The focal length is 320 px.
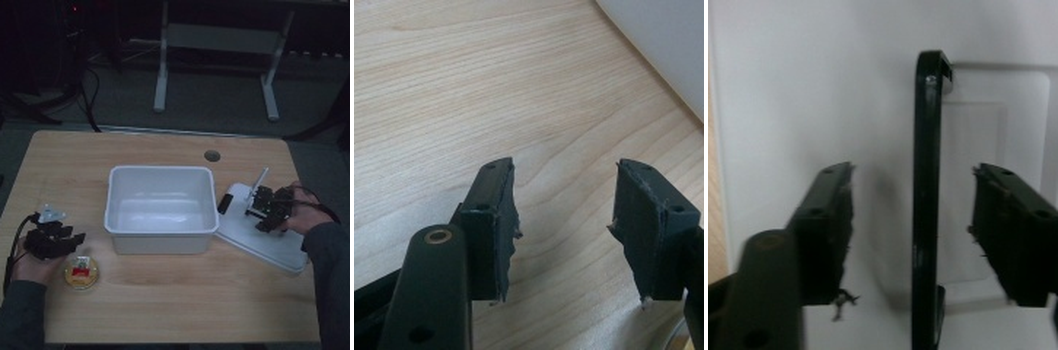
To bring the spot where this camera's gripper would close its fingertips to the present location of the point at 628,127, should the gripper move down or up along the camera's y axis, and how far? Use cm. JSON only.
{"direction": "up", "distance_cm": 3.0}

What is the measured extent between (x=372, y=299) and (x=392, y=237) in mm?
59

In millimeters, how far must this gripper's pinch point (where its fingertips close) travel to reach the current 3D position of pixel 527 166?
30

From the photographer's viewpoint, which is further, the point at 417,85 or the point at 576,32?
the point at 576,32

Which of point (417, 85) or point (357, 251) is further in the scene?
point (417, 85)

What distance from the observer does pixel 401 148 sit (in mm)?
138

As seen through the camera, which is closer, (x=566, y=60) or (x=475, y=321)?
(x=475, y=321)

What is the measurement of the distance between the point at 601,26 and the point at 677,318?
6.02 inches

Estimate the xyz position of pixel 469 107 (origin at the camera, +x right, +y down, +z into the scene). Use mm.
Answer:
(-28, -32, 149)

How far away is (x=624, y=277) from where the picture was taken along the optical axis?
4.76 inches

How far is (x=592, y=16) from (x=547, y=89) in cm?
6.2

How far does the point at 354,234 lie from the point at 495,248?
0.073 metres

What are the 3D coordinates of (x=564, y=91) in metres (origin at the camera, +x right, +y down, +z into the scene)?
(0.018, -0.042, 0.158)

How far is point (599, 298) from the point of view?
117mm

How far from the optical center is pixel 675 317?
0.116 metres

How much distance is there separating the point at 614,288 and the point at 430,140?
98 millimetres

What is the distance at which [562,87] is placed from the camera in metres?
0.158

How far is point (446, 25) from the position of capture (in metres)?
0.170

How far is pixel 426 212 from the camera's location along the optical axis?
126 millimetres

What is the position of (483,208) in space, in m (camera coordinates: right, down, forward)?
(-0.011, 0.008, 0.077)

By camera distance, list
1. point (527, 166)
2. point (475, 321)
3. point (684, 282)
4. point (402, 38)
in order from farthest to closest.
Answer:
point (402, 38)
point (527, 166)
point (475, 321)
point (684, 282)

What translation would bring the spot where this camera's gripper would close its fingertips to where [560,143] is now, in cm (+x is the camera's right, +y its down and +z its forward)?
(0.2, -2.2, 3.1)

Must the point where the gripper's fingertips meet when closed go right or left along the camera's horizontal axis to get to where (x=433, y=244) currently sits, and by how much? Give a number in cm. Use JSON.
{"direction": "left", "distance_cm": 3.3}

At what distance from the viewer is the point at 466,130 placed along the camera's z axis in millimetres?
144

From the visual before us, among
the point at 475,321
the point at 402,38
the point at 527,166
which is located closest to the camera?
the point at 475,321

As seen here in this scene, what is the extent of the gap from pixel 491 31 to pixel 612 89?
7.2cm

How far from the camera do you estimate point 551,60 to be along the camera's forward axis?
0.543 feet
